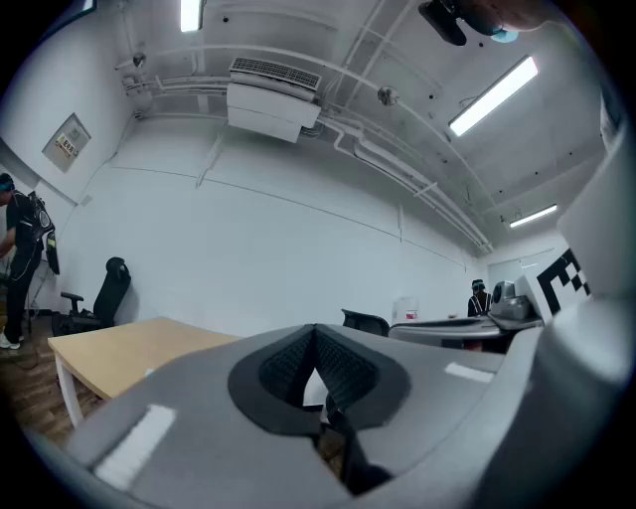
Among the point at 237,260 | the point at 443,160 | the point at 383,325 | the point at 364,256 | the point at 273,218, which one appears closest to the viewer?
the point at 383,325

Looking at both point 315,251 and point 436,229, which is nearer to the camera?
point 315,251

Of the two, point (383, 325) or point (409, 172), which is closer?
point (383, 325)

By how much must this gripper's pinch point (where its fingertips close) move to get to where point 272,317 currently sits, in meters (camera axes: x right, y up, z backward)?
(-0.408, -0.542, -1.158)

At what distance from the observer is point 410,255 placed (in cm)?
208.4

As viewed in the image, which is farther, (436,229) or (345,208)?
(436,229)

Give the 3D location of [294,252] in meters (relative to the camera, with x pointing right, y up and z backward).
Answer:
(-0.223, 0.002, -1.483)

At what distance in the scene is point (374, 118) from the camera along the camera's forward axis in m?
1.897

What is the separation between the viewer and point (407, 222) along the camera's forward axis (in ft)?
7.374

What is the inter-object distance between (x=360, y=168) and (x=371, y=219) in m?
0.913

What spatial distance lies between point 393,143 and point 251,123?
83.99 inches

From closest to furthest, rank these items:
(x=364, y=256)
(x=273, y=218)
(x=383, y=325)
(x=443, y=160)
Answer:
(x=383, y=325)
(x=273, y=218)
(x=364, y=256)
(x=443, y=160)

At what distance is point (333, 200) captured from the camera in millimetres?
1810

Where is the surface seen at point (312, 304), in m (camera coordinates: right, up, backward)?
(-0.043, -0.515, -1.419)

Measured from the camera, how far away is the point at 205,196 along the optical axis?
4.217 feet

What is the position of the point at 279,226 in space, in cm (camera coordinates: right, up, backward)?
(-38.0, 26.7, -149.3)

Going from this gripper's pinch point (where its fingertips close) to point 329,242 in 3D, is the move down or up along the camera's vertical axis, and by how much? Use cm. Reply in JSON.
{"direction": "up", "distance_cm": 16.6}

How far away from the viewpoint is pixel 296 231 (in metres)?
1.542

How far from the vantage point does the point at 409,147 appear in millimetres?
2064

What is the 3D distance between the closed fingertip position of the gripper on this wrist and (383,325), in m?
0.780

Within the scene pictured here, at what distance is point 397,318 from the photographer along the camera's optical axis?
1.656 m

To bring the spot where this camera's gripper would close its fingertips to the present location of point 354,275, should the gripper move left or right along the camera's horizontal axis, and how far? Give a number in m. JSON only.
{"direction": "right", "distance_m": 0.414}

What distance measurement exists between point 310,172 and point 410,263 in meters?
1.947

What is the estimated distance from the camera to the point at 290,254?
1.466 m

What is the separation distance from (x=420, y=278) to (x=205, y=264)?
2.804 meters

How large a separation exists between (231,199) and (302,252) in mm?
928

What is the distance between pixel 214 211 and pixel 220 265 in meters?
0.557
